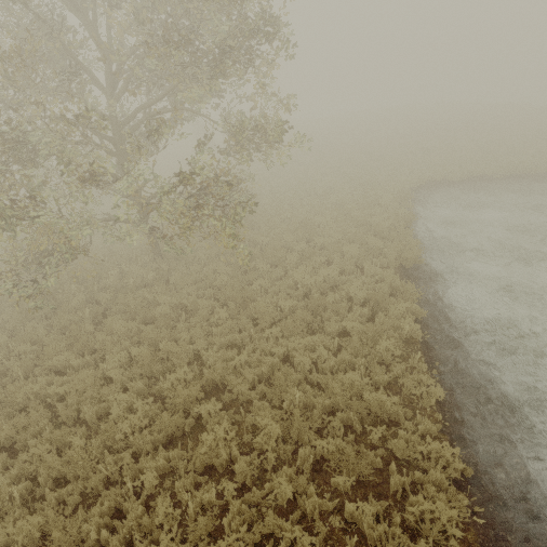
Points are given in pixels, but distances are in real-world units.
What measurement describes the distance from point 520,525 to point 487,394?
2.42 meters

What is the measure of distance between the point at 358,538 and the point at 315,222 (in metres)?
12.1

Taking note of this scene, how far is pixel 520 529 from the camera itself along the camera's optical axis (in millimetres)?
5493

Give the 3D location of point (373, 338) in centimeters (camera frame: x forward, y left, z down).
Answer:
(865, -239, 154)

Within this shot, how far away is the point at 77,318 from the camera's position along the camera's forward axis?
423 inches

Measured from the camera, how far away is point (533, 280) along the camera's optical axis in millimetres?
10842

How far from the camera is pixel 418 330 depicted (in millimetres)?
9003

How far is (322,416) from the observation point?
689 centimetres

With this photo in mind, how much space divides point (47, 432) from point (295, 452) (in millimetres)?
5154

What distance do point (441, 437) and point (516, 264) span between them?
7.69 meters

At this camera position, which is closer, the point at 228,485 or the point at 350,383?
the point at 228,485

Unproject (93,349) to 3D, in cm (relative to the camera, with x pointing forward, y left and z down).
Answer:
(996, 522, 217)

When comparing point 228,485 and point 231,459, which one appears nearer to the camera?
point 228,485

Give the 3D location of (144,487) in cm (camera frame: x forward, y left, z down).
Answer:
(645, 235, 381)

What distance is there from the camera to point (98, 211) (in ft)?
69.1

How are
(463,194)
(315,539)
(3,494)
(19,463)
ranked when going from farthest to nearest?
(463,194)
(19,463)
(3,494)
(315,539)

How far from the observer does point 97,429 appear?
7.60m

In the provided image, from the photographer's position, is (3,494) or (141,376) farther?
(141,376)

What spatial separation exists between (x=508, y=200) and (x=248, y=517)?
16.6m

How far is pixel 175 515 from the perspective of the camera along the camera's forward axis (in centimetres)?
575

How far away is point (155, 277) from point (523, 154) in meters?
21.6

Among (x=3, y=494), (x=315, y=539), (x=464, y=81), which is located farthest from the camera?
(x=464, y=81)

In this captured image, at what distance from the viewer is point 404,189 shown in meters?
16.6
